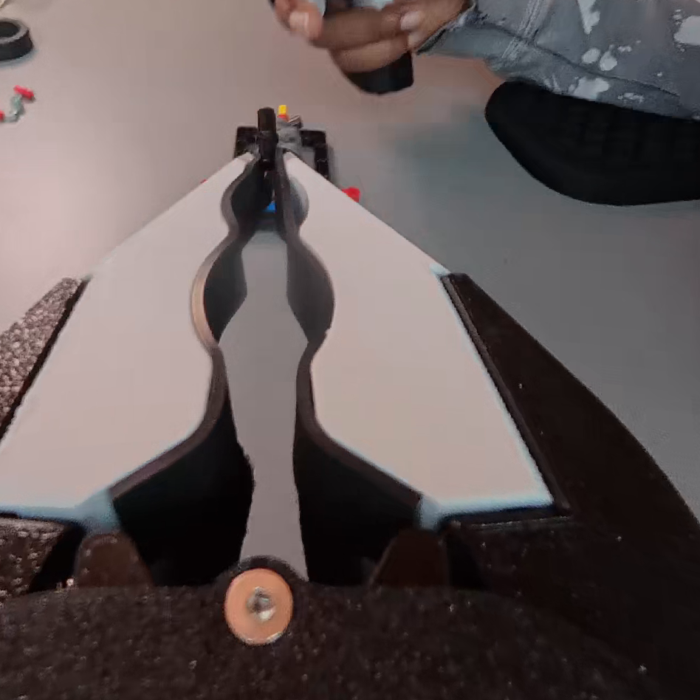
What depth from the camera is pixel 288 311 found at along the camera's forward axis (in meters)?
0.28

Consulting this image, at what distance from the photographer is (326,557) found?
225 mm

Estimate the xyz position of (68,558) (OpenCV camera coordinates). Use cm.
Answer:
(-2.9, 2.0, 6.3)

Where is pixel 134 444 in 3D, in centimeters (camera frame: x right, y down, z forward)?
(-2.6, 1.0, 7.1)

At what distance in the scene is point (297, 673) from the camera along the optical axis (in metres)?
0.06

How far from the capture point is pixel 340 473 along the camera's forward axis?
0.08m

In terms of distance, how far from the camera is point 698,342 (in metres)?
0.31

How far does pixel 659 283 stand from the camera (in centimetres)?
32.8

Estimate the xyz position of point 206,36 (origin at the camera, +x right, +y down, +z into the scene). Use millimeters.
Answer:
(-115, -247, 417)

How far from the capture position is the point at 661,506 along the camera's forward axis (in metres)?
0.07

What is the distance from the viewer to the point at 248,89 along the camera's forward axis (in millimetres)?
383

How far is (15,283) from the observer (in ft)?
0.87
